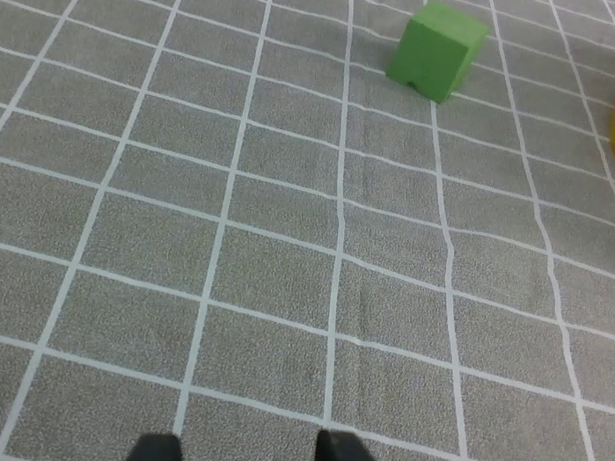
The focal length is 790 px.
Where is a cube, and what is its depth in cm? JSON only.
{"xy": [437, 51], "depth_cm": 40.6}
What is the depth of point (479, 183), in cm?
37.5
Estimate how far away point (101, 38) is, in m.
0.38
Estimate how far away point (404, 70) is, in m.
0.42
